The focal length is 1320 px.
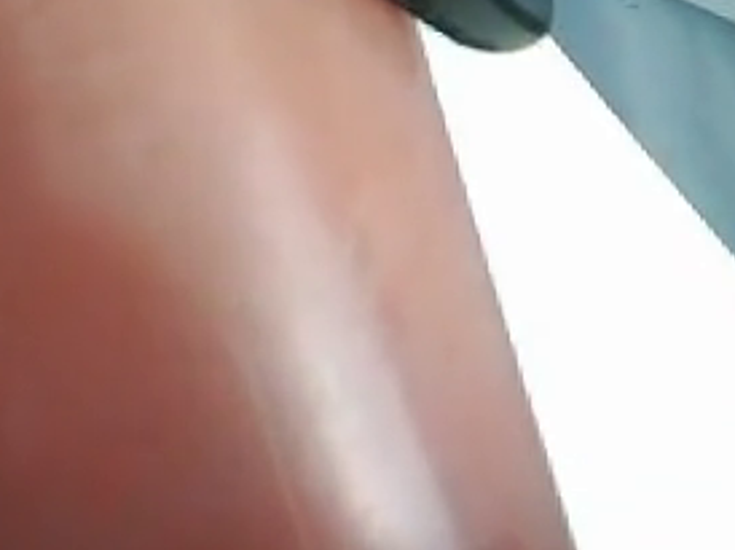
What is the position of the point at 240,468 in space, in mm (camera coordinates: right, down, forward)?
(-8, 12, 80)

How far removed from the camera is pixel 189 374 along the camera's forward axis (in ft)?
0.262

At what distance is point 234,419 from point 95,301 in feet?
0.037

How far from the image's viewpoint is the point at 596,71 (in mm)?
657

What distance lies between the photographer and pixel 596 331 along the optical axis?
51.3 cm

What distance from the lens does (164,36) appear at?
8.1 cm

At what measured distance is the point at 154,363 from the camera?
8.0cm

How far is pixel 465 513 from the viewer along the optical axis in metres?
0.086

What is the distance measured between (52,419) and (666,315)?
480mm

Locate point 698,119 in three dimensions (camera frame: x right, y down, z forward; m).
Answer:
(0.161, -0.076, 0.667)

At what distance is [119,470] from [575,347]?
0.432 m

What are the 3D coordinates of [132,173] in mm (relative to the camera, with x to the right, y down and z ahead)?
(-14, -6, 80)

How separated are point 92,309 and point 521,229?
45.8cm

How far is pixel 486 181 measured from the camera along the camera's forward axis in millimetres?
539

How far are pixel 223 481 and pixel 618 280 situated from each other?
1.542ft

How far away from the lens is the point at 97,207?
0.079 meters

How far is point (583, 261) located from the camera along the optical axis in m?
0.536
